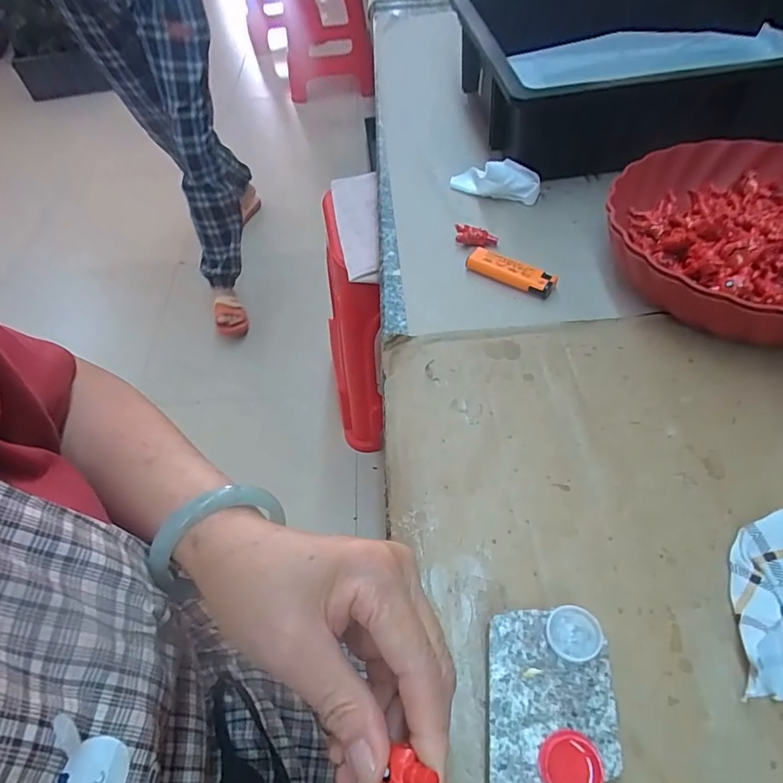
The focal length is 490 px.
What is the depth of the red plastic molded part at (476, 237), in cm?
46.7
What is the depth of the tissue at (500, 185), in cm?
50.7
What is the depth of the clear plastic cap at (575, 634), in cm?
25.3
